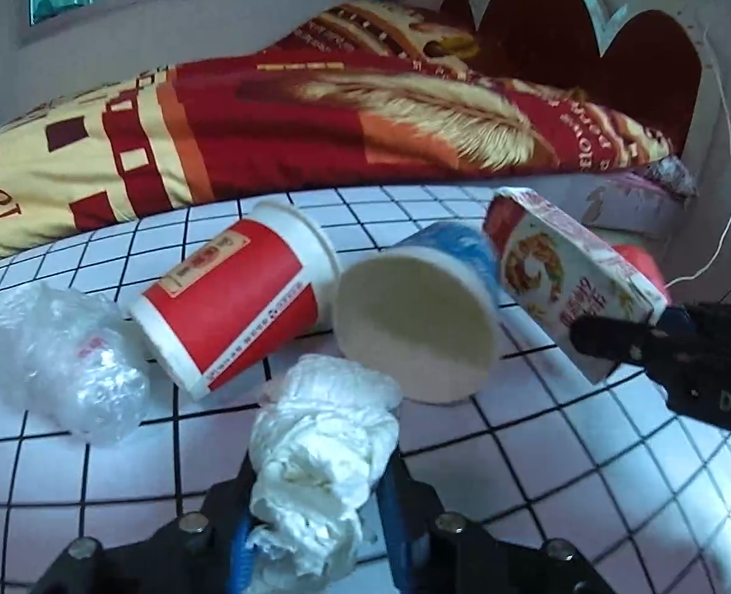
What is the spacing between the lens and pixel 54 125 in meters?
0.255

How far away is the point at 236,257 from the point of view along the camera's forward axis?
14.5 centimetres

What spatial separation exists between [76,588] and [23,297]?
0.473ft

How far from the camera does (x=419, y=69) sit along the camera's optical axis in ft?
2.431

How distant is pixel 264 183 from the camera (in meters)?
0.341

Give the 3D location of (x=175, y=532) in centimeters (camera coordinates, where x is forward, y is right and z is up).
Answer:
(6.0, -4.0, -4.9)

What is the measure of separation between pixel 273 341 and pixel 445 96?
0.408 meters

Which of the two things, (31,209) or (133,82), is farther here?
(133,82)

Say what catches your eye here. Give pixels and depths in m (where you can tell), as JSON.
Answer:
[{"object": "crumpled white tissue", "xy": [324, 461], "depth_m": 0.084}, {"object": "clear plastic wad", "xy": [66, 361]}, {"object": "red paper cup", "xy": [233, 306], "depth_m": 0.138}, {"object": "blue paper cup", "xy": [417, 331], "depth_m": 0.152}]

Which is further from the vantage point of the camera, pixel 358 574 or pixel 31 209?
pixel 31 209

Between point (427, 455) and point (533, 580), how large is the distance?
0.089 meters

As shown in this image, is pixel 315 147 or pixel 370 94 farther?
pixel 370 94

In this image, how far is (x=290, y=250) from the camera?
150 millimetres

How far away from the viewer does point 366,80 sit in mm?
403

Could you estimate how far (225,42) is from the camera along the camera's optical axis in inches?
52.09

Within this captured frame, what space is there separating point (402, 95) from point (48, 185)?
15.34 inches

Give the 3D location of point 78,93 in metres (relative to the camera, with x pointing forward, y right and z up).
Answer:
(1.077, -1.150, 0.947)

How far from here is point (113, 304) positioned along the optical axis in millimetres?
141
